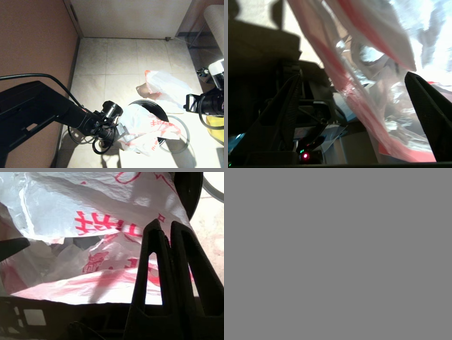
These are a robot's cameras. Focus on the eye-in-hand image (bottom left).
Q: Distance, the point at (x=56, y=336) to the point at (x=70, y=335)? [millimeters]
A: 360 mm
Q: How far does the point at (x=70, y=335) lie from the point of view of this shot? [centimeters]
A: 63.3 cm
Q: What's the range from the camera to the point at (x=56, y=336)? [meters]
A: 0.969 m
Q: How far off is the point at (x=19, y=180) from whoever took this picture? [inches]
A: 11.6 in
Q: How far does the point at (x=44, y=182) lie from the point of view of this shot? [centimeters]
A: 27.2 cm
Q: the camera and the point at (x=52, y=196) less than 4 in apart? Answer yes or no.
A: no
